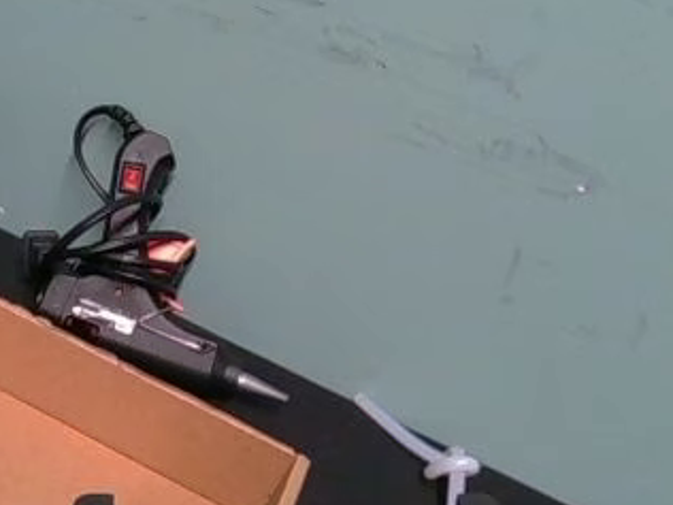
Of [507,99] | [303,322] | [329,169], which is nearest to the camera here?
[507,99]

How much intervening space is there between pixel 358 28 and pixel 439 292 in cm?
12.8

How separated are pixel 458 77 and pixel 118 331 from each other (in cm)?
18.9

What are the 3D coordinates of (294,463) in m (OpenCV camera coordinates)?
(-0.016, 0.081, 0.319)

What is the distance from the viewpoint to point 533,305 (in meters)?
0.40

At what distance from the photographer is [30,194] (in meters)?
0.44

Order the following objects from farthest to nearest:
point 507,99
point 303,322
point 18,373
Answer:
point 303,322 → point 507,99 → point 18,373

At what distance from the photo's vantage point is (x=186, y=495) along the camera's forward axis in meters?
0.33

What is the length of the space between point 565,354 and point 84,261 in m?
0.23

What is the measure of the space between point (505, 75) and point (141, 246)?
178mm

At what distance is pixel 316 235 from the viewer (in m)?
0.41

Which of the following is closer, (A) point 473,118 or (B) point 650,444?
(A) point 473,118

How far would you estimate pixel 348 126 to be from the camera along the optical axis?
0.39 meters

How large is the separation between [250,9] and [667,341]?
0.787ft

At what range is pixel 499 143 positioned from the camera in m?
0.38

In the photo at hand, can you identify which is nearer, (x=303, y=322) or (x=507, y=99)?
(x=507, y=99)

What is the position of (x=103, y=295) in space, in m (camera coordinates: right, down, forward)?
(-0.107, 0.020, 0.377)

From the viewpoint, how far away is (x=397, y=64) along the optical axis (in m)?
0.37

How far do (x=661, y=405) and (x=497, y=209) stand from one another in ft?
0.39

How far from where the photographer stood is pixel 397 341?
1.377ft

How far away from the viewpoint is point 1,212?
1.472 feet

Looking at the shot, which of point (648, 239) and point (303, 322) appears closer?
point (648, 239)

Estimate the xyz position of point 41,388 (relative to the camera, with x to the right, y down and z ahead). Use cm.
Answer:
(-12.2, 5.6, 33.5)
